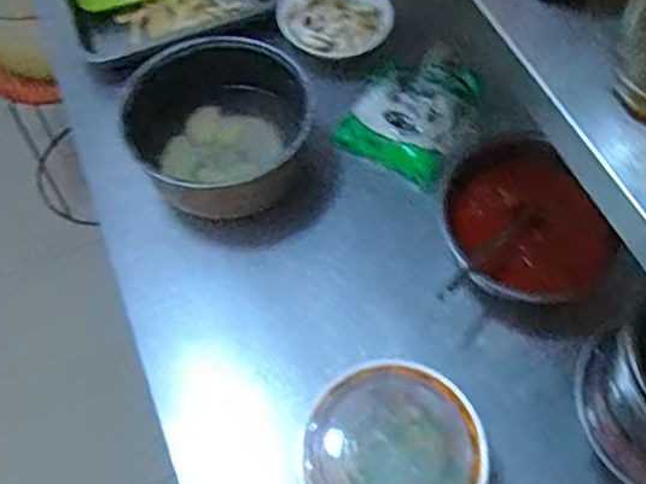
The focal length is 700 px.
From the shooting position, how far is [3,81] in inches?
54.08

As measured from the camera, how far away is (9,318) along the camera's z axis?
1659 millimetres

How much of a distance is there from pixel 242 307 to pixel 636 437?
41.0cm

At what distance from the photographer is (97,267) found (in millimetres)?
1676

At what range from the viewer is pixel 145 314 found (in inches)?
30.33

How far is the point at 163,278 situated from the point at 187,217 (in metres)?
0.071

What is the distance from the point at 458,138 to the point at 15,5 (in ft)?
2.532

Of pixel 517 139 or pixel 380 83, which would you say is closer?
pixel 517 139

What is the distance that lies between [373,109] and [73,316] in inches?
42.97

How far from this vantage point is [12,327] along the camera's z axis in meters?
1.660

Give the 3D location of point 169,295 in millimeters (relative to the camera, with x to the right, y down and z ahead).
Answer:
(-164, 56, 780)

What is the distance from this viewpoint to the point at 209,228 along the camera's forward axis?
0.798m

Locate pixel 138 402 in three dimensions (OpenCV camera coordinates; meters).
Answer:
(-0.429, 0.373, 1.709)

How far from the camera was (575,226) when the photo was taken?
2.336 ft

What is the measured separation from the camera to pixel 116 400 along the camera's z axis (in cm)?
171.3

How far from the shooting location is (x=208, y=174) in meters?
0.813

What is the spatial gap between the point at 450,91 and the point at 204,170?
1.028ft

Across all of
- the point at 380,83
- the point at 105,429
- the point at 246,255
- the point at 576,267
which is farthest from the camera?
the point at 105,429

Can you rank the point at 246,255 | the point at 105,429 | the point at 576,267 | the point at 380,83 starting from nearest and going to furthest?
the point at 576,267 → the point at 246,255 → the point at 380,83 → the point at 105,429

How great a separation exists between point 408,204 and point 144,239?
0.968ft

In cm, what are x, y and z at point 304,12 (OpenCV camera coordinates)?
(-2.3, -29.9, 90.5)

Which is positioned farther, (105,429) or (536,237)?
(105,429)

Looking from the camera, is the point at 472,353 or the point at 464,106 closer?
the point at 472,353
